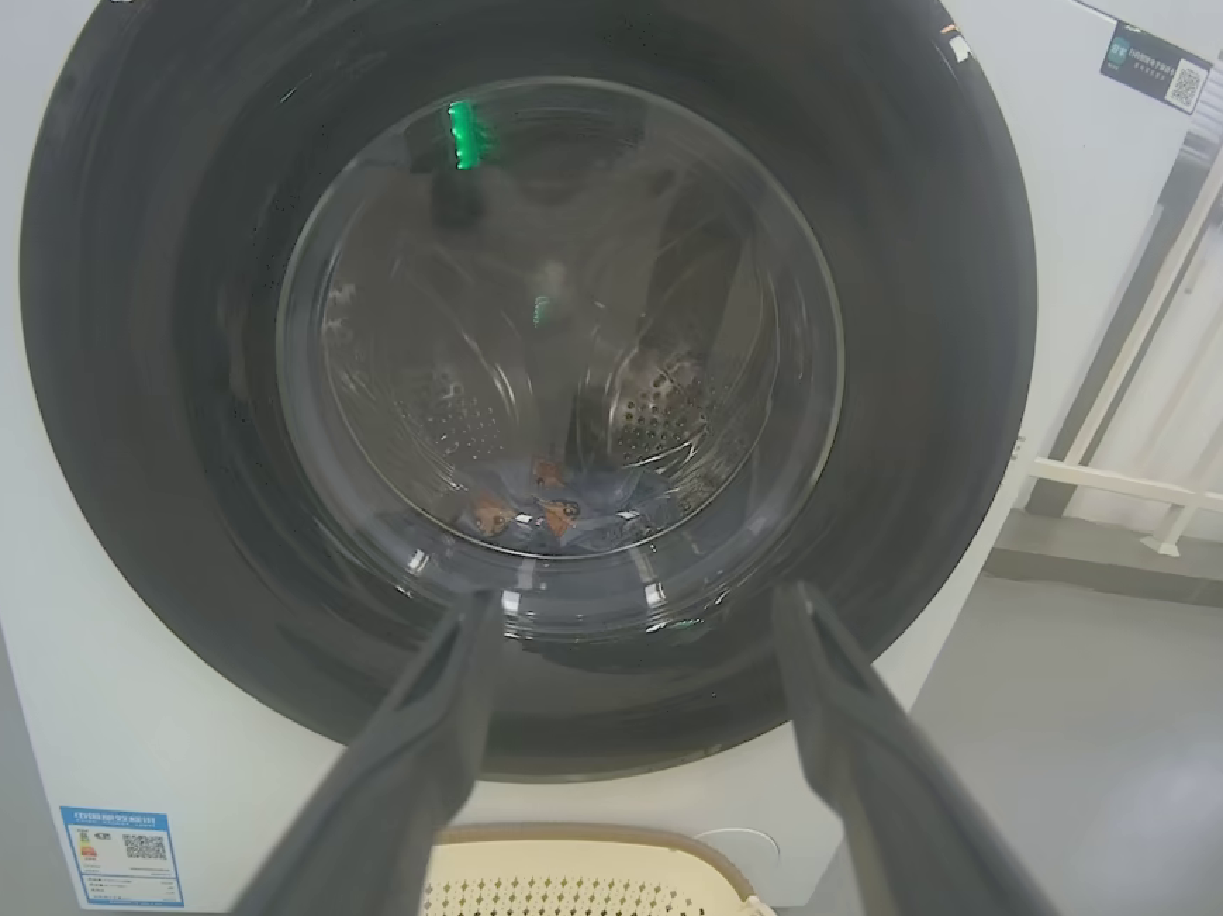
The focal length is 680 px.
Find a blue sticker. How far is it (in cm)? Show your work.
Location: (123, 850)
Opposite edges: (72, 856), (174, 858)
Span in the image = √((174 − 72)² + (858 − 856)²) = 102 px
Actual span ≈ 6.7 cm
Depth = focal length × actual span ÷ span in the image = 680 × 6.7 ÷ 102 = 44.7 cm
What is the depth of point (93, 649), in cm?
37.4
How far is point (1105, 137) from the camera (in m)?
0.345
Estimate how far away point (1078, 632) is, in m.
1.224
